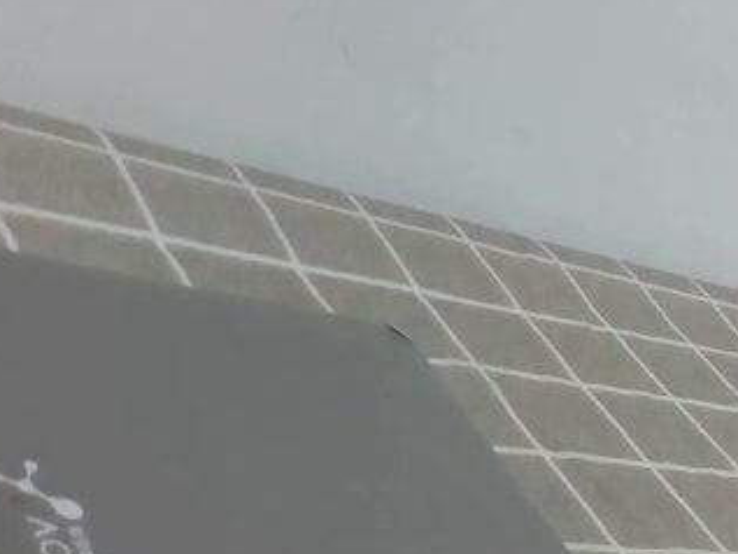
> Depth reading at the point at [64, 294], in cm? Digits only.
34.3
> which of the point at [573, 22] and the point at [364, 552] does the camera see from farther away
point at [573, 22]
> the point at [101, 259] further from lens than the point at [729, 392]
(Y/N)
N
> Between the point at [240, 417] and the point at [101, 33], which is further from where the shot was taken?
point at [101, 33]
